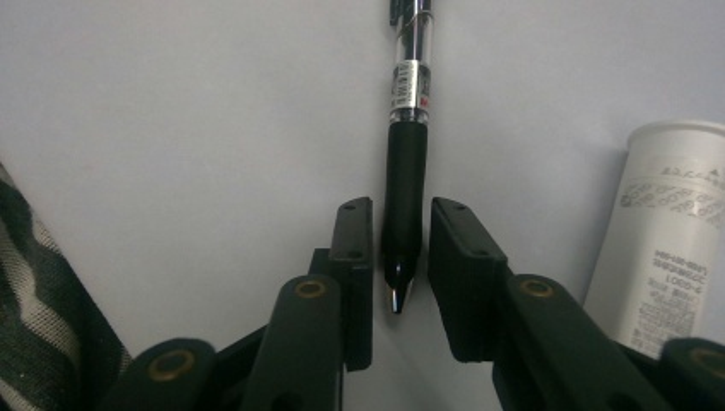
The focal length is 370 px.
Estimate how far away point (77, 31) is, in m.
0.12
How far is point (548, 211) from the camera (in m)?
0.12
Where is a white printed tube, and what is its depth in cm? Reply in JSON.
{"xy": [654, 271], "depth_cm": 9.2}
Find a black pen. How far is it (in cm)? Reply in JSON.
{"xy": [411, 17], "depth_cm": 11.7}
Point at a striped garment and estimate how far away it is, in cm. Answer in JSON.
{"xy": [64, 355], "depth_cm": 12.4}
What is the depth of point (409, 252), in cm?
8.9
